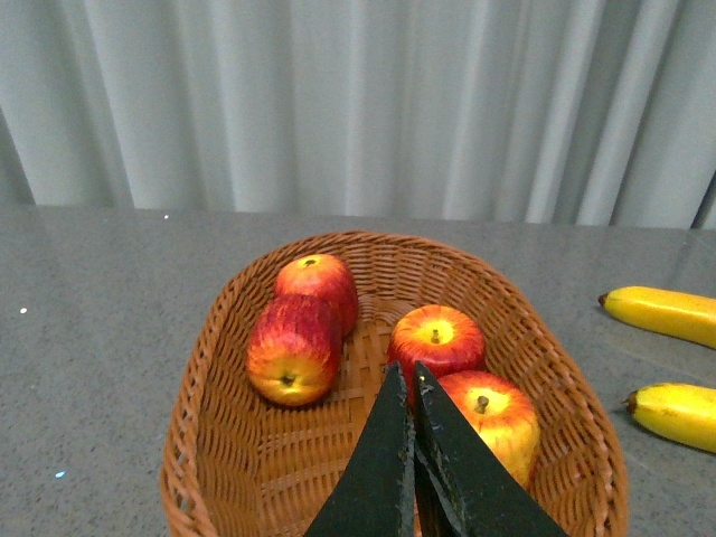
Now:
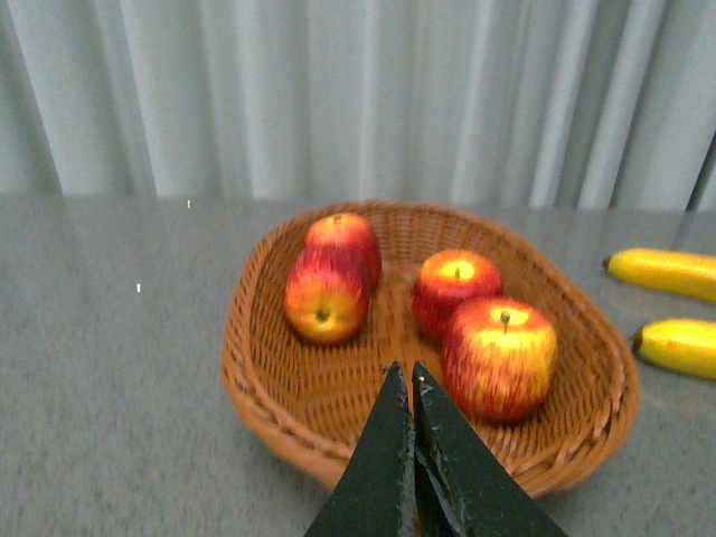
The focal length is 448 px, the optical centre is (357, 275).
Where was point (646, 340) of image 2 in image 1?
[640, 406]
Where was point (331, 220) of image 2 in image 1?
[303, 264]
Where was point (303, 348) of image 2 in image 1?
[269, 411]
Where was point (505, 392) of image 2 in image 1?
hidden
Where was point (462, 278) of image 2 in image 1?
[440, 343]
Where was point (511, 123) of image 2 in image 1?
[508, 134]
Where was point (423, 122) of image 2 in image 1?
[414, 132]
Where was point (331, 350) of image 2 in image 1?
[299, 413]
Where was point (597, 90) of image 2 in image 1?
[601, 100]
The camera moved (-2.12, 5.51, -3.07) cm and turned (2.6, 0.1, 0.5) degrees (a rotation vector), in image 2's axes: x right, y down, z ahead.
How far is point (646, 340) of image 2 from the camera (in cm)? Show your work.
Same point in image 1: (640, 406)
Lens distortion: small
With the camera's turn undone = (640, 406) rotated by (-2.6, -0.1, -0.5) degrees = (644, 426)
Disparity in y = 426 - 340 = 86 px
Pixels from centre = 426 - 275 = 151 px
Depth = (focal length × move down - pixels from centre × move ahead) / disparity = (448 × 5.51 - 151 × (-3.07)) / 86 = (2468.48 - (-463.57)) / 86 = 2932.05 / 86 = 34.1 cm
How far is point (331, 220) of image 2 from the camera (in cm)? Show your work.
Same point in image 1: (303, 264)
Lens distortion: small
With the camera's turn undone = (303, 264) rotated by (-2.6, -0.1, -0.5) degrees = (302, 285)
Disparity in y = 285 - 220 = 65 px
Pixels from centre = 285 - 275 = 10 px
Depth = (focal length × move down - pixels from centre × move ahead) / disparity = (448 × 5.51 - 10 × (-3.07)) / 65 = (2468.48 - (-30.7)) / 65 = 2499.18 / 65 = 38.4 cm
